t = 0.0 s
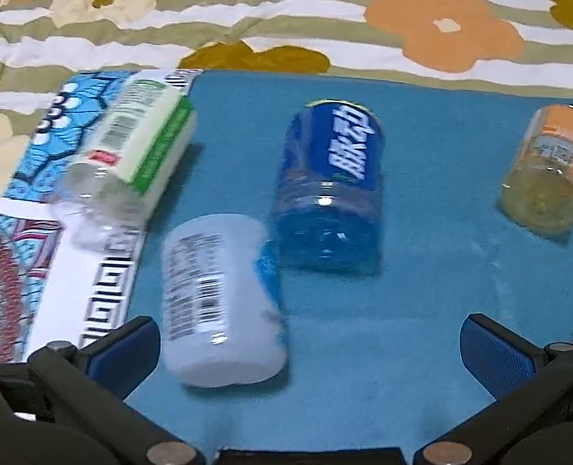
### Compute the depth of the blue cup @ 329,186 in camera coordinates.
24.1 cm.

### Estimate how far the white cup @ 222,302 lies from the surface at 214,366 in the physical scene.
3.2 cm.

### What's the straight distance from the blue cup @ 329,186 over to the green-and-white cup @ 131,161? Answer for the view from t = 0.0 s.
11.5 cm.

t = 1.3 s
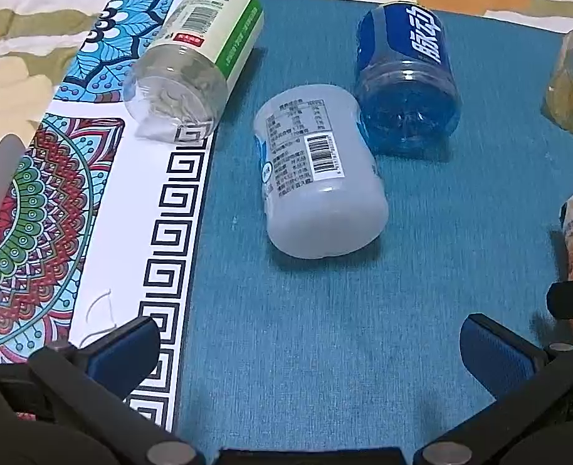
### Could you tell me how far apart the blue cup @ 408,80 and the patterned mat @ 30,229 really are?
23.3 cm.

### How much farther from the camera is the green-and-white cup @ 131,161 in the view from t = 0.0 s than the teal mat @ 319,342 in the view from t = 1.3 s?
3.5 cm.

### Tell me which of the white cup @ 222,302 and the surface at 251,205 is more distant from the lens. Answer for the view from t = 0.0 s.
The surface at 251,205.

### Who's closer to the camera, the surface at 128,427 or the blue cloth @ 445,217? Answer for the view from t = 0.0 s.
The surface at 128,427.

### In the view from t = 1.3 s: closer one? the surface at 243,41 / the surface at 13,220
The surface at 13,220.

